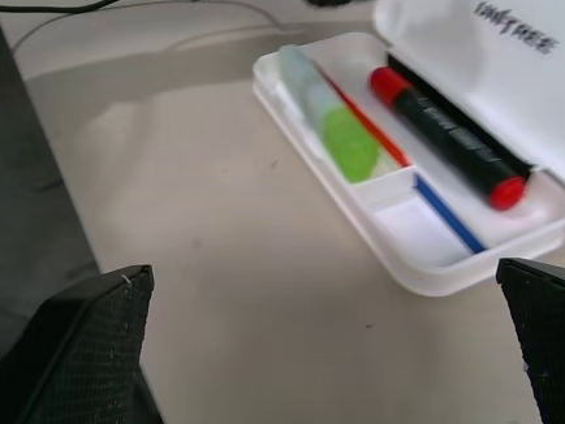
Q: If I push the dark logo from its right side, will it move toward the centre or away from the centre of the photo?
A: toward the centre
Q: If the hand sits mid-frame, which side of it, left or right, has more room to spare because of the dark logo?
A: left
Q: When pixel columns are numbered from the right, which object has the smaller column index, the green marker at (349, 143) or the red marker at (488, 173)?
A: the red marker
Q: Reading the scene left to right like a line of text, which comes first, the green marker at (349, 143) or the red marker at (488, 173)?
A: the green marker
